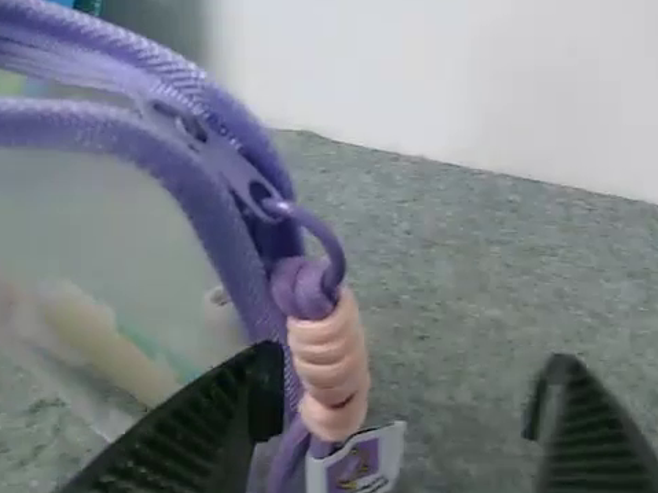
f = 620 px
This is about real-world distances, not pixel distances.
### How far is point (595, 312) located from point (67, 460)?
Somewhere around 279 mm.

### How much distance separates the camera from point (430, 392)?
Around 304 mm.

### How far away does point (595, 312) sit from the point where this was shot?
Looks like 344 mm.

### Estimate the distance that separates point (407, 324) and point (430, 392).
Best guess: 48 mm.

### Give me the depth of point (285, 36).
About 510 mm from the camera.

### How much deeper does point (67, 460) sit in the image than point (242, 423)?
178 mm more distance.

### Camera-wise, point (407, 324) or point (653, 392), which is closer?
That's point (653, 392).

### Distance from point (285, 36) to point (242, 423)?
Roughly 454 mm in a straight line.

